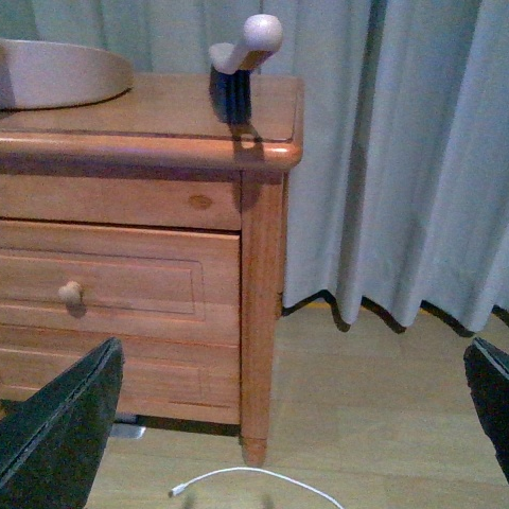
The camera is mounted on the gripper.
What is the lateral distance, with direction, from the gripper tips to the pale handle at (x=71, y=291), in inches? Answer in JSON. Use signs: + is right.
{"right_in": -8.6}
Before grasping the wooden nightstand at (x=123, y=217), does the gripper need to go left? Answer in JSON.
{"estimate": true}
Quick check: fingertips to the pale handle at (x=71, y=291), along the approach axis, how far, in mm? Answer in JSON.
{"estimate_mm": 317}
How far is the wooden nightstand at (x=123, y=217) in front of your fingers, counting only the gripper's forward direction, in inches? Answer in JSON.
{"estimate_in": 12.5}
